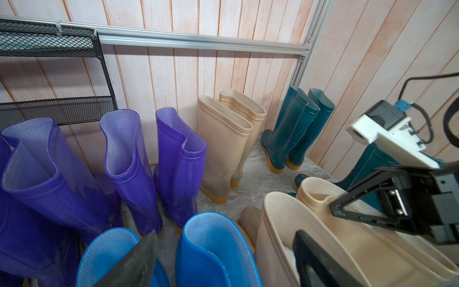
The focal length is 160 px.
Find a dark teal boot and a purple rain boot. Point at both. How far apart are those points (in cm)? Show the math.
Dark teal boot: pixel (300, 110), depth ≈ 47.4 cm
Purple rain boot: pixel (179, 168), depth ≈ 27.2 cm
Difference in the image plane ≈ 32.9 cm
Depth difference = 47.4 - 27.2 = 20.2 cm
Straight-line distance = sqrt(difference in the image plane^2 + depth difference^2) = sqrt(32.9^2 + 20.2^2) = 38.6 cm
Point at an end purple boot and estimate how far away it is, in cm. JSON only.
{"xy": [42, 162], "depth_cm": 22.8}
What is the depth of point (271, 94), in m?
0.73
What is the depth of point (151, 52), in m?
0.42
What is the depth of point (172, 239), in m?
0.40
